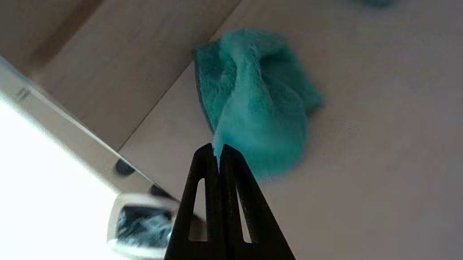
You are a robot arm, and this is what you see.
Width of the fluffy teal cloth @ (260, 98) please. 12.2 cm.
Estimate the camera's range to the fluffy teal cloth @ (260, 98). 25.8 cm.
